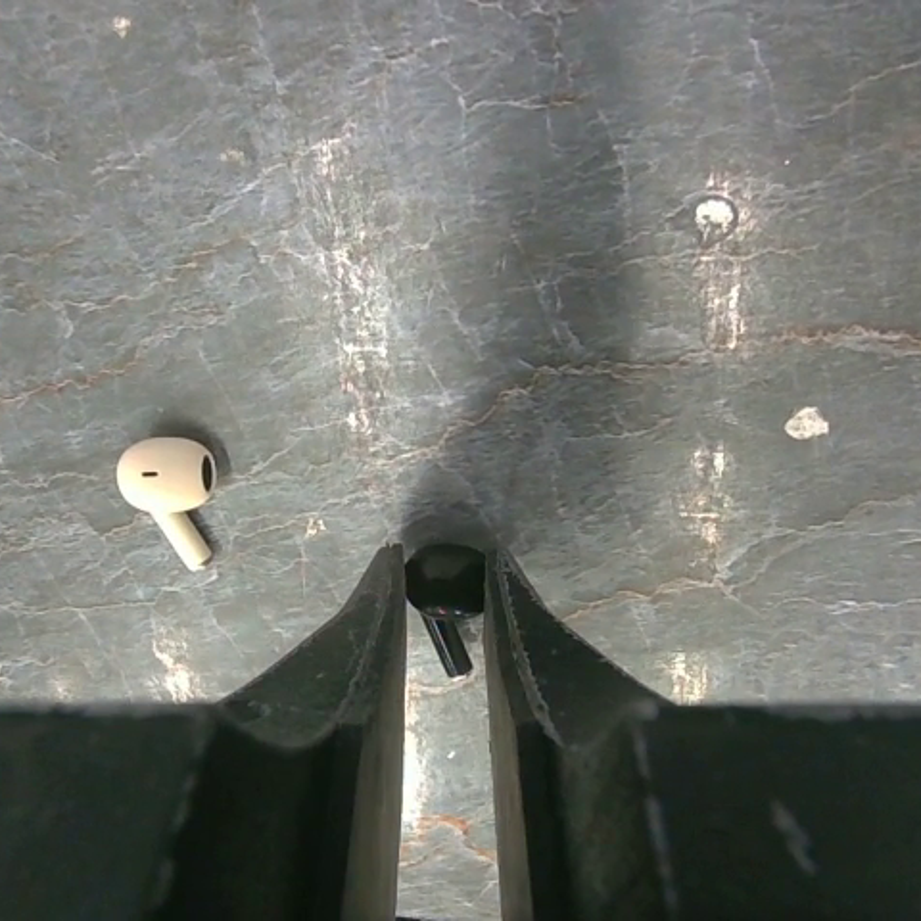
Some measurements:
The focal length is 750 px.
In the pointing direction, the distance still to close between the jaws and the white earbud is 1.2 centimeters.
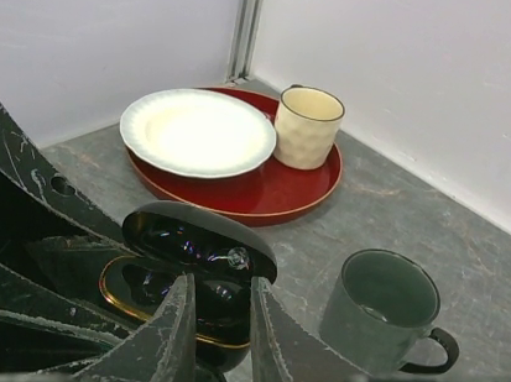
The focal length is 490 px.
In the pointing direction, the distance still to close between the jaws and the green mug is 16.5 centimeters.
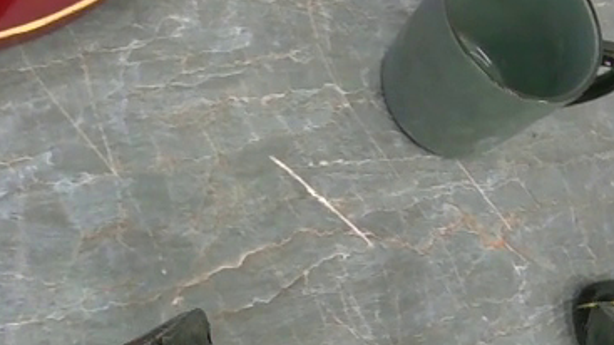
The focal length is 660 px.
In the pointing direction, the distance still to close between the jaws and the green mug is 25.0 centimeters.
